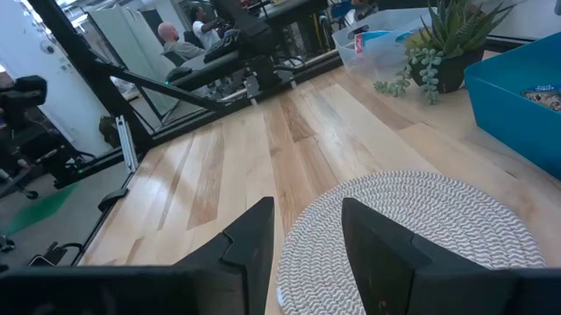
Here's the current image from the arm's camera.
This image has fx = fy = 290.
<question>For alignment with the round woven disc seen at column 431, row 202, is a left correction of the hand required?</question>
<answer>no</answer>
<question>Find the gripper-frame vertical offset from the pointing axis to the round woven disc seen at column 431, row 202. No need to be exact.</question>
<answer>Shift 7 centimetres down.</answer>
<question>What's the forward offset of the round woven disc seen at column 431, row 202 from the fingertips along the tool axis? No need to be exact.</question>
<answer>Still 13 centimetres.</answer>
